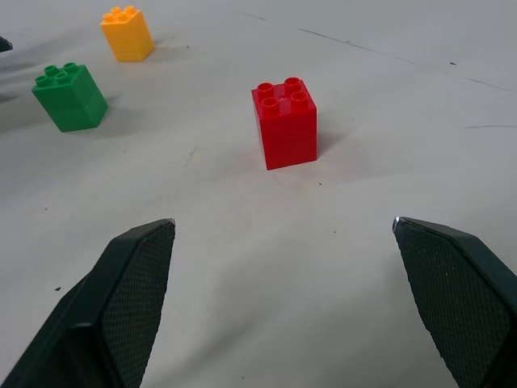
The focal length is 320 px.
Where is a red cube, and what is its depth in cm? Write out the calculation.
Pixel: (286, 122)
Opposite edges: (280, 83), (296, 164)
Size in pixels = sqrt((296 - 280)**2 + (164 - 83)**2) = 83 px
Actual size ~ 4.5 cm
Depth = focal length * actual size / size in pixels = 320 * 4.5 / 83 = 17.3 cm
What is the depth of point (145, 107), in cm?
24.6
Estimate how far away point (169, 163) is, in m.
0.196
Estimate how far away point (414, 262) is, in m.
0.090
